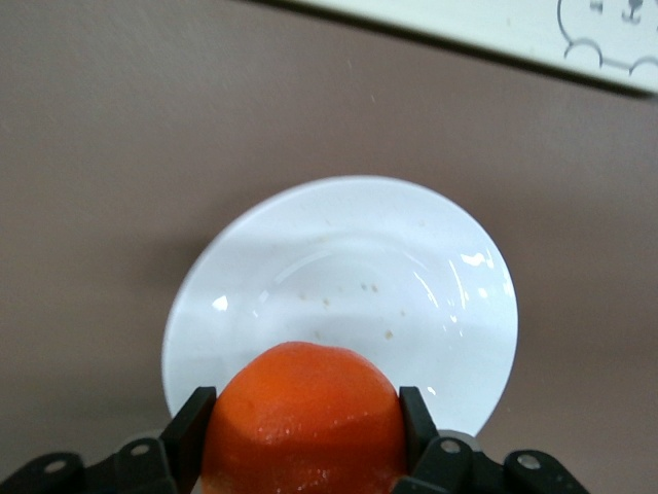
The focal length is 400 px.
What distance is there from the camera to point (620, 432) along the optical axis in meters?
0.364

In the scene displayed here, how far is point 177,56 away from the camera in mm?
215

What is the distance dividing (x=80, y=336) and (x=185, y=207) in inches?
3.93

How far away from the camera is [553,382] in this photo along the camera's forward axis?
1.086 feet

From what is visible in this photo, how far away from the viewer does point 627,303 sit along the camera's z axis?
32.9 cm

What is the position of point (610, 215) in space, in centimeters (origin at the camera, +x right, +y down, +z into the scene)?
(21.4, -2.8, 30.4)

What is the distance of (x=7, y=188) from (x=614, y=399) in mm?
478

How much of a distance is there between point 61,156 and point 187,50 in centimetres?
8.9

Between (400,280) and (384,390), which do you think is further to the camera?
(400,280)

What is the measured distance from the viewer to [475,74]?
9.99 inches

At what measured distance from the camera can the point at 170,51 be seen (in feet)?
0.700

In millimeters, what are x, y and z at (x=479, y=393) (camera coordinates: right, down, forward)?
(105, 101, 282)

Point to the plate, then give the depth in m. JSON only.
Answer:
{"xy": [339, 258], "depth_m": 0.255}

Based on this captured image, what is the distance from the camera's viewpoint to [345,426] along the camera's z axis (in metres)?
0.120

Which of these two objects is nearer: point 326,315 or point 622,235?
point 326,315

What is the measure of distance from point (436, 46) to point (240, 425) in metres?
0.237

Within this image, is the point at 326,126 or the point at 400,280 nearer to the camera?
the point at 326,126

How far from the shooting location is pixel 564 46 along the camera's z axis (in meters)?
0.261

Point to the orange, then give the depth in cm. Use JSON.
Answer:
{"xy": [309, 413], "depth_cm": 12.0}
